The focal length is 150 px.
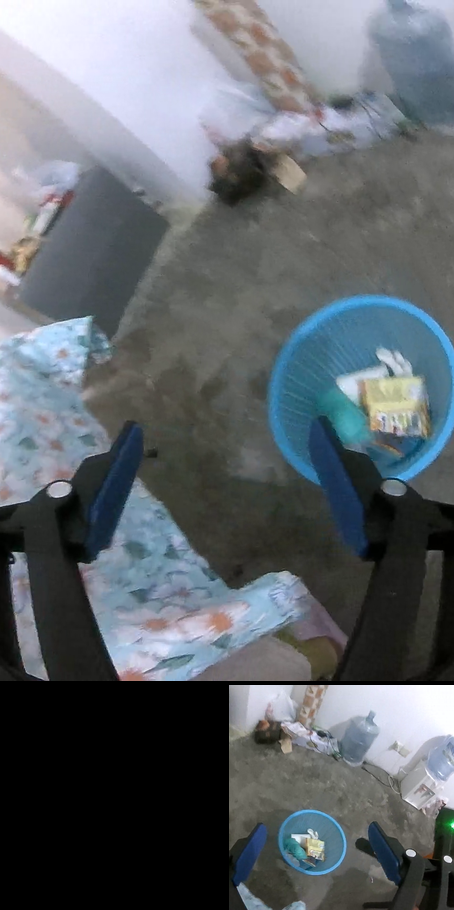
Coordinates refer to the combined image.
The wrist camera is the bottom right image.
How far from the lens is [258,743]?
924mm

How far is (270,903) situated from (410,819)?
1198 mm

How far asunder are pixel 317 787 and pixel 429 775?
924 mm

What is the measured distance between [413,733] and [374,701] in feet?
1.45

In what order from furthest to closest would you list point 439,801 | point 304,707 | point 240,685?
point 439,801
point 304,707
point 240,685

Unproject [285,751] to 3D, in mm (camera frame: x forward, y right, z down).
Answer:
(992, -413, -340)

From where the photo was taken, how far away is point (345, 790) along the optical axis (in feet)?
3.40

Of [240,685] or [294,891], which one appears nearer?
[294,891]

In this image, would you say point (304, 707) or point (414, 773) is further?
point (414, 773)

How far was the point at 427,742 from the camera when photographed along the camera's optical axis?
112.0 centimetres

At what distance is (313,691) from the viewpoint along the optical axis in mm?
924

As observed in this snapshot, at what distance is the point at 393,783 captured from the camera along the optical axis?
1403 mm

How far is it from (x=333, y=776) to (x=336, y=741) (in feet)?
1.19

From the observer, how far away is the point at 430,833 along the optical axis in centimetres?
123.9

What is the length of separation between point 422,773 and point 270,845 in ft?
4.08

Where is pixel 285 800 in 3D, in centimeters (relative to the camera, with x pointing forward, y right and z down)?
(77.7, -31.3, 1.7)

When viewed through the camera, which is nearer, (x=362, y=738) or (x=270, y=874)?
(x=270, y=874)

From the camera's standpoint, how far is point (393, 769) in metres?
1.43

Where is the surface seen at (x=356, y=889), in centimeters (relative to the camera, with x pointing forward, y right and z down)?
(65.5, 9.5, 47.9)

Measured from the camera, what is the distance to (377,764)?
145.0 cm

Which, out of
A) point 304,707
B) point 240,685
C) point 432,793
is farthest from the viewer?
point 432,793

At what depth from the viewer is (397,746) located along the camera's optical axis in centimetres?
124.1

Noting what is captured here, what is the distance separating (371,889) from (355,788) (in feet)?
2.34
